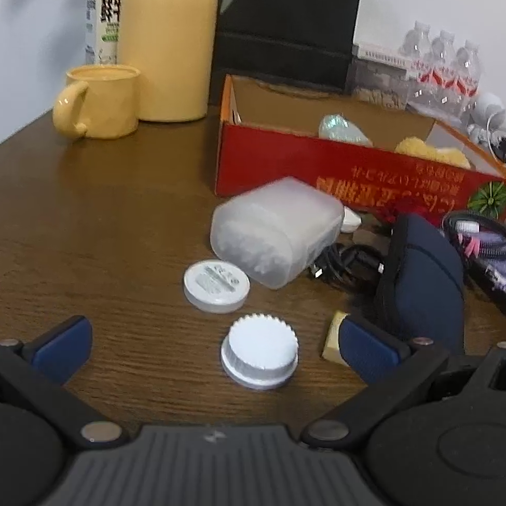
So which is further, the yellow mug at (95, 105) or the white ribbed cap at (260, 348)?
The yellow mug
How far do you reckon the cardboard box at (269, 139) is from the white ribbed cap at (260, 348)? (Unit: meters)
0.188 m
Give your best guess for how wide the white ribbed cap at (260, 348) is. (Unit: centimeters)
4.0 cm
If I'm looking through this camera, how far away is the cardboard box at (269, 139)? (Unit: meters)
0.320 m
